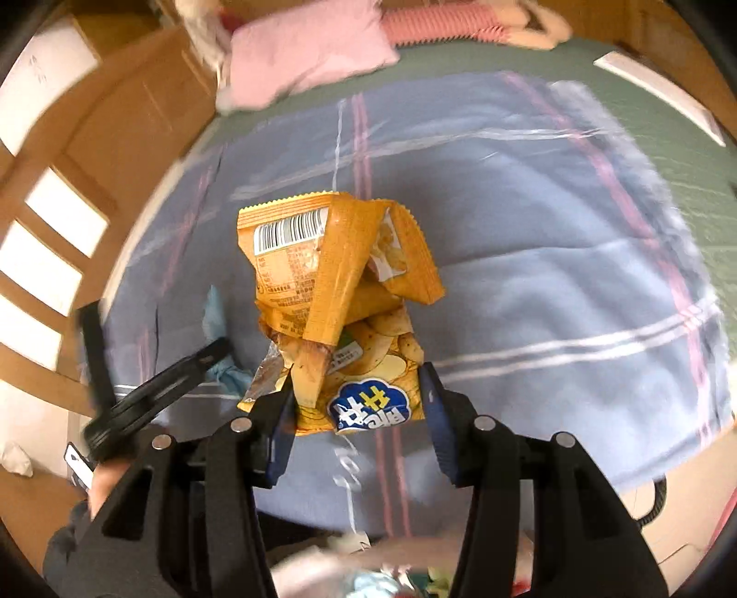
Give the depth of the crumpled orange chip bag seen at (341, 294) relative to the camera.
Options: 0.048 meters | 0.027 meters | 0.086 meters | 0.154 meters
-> 0.086 meters
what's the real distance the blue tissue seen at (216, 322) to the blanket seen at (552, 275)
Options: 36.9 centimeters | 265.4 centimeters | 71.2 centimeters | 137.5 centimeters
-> 36.9 centimeters
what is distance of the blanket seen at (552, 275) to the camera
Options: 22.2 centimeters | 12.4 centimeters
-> 22.2 centimeters
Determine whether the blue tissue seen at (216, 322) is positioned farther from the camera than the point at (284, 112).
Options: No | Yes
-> No
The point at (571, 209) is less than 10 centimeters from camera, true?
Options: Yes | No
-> No
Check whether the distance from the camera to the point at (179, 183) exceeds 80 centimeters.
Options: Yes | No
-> No
